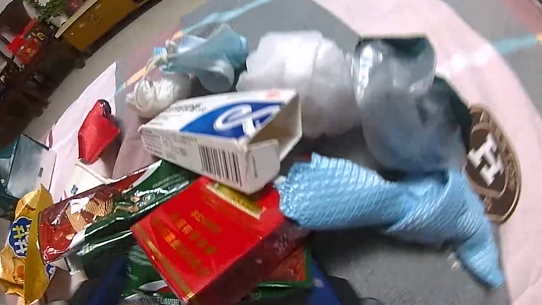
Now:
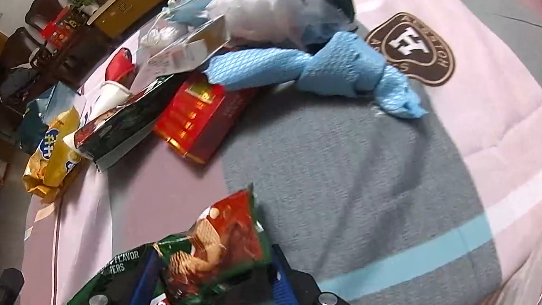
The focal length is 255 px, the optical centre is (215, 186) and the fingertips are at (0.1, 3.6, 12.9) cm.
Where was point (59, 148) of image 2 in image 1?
[33, 253]
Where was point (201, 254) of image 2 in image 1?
out of view
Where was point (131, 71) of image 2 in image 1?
[113, 141]
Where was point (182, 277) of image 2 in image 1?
out of view
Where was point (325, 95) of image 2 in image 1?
[405, 242]
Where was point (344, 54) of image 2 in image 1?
[455, 208]
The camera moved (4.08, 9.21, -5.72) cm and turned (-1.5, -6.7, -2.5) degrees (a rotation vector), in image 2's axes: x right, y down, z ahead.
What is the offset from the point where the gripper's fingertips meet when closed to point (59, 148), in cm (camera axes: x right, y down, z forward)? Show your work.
Match in image 1: (33, 253)
Lens distortion: too large to triangulate
Depth ≈ 26.2 cm
Right of the camera ≈ -18.6 cm
Down from the camera ≈ -4.6 cm
Offset = (right, down, depth) - fingertips = (-18.6, -4.6, 26.2) - (0.1, 3.6, 12.9) = (-18.7, -8.2, 13.3) cm
Would the fingertips close on that exact spot? no
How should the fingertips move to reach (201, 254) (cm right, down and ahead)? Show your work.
Match in image 1: out of view, so can't triangulate
Depth ≈ 11.4 cm
Right of the camera = (x - centre x) * depth / focal length = (201 - 215) * 11.4 / 255 = -0.6 cm
Down from the camera = (y - centre y) * depth / focal length = (254 - 186) * 11.4 / 255 = 3.0 cm
Offset = (right, down, depth) - fingertips = (-0.6, 3.0, 11.4) - (0.1, 3.6, 12.9) = (-0.7, -0.6, -1.5) cm
Would the fingertips close on that exact spot? yes
